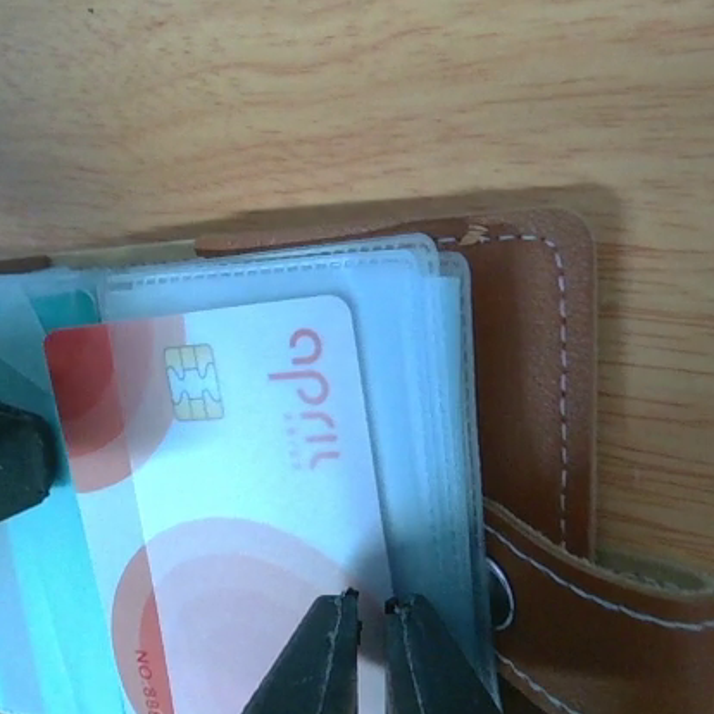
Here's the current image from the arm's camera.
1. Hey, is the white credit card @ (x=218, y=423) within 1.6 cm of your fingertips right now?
No.
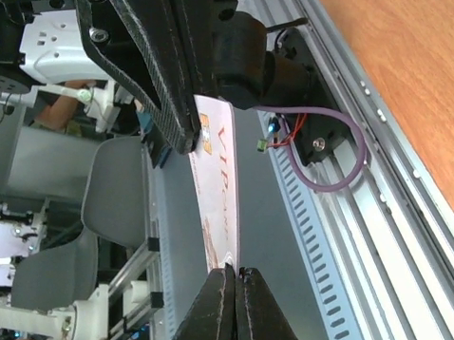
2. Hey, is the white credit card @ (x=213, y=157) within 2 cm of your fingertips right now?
No.
